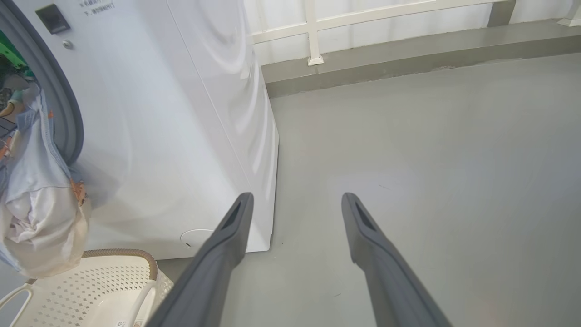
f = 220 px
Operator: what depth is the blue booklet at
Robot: not in view
